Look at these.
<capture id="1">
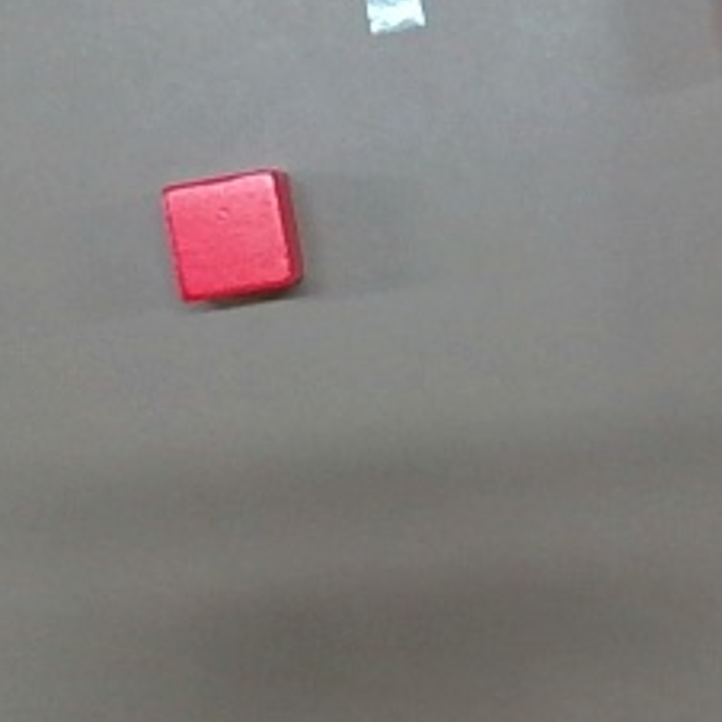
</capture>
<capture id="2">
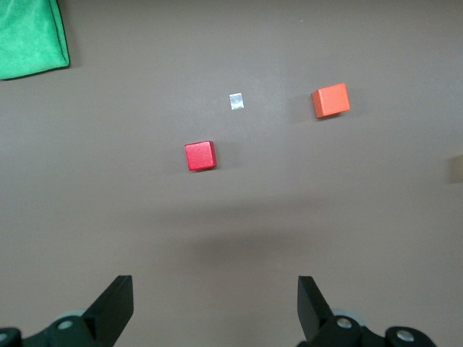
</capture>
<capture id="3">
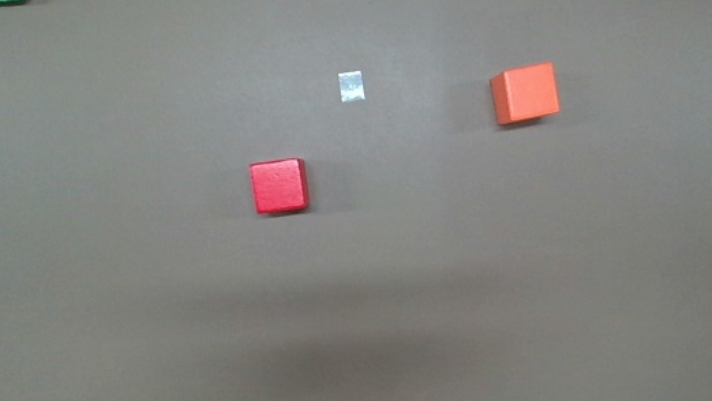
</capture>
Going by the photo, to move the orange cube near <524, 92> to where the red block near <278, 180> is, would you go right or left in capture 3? Left.
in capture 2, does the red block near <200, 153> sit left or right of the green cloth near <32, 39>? Right.
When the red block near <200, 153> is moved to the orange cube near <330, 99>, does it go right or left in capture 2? Right.
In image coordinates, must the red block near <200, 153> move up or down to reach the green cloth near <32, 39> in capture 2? Up.
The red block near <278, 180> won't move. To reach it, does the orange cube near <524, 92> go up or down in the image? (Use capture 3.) Down.
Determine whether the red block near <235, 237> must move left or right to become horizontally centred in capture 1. Right.
